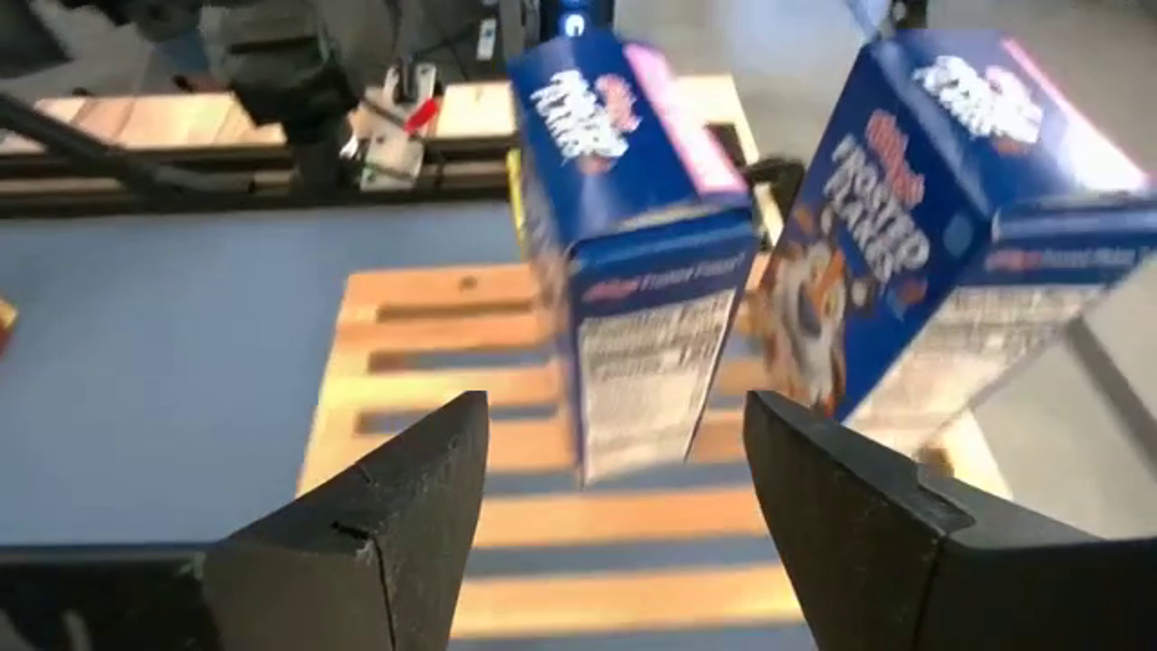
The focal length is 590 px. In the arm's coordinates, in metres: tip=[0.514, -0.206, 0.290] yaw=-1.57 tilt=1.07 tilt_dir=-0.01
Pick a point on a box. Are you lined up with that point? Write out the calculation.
Box: at (969, 219)
Going straight down, the gripper lands at: (601, 597)
Error right in the image ≈ 0.073 m
Error up in the image ≈ 0.038 m
Image right, in the arm's axes = (cos(yaw), sin(yaw)) = (cos(-1.57), sin(-1.57)) = (0.001, -1.000)
Image up, in the arm's axes = (-sin(yaw), cos(yaw)) = (1.000, 0.001)
Move = error right × image right + error up × image up = 0.073 × (0.001, -1.000) + 0.038 × (1.000, 0.001) = (0.038, -0.073) m
New position = tip + move = (0.514, -0.206) + (0.038, -0.073) = (0.552, -0.279) m
Distance to move = √(0.038² + (-0.073)²) = 0.082 m
Lined up (within 0.02 m)? 0.082 ≥ 0.02, so no
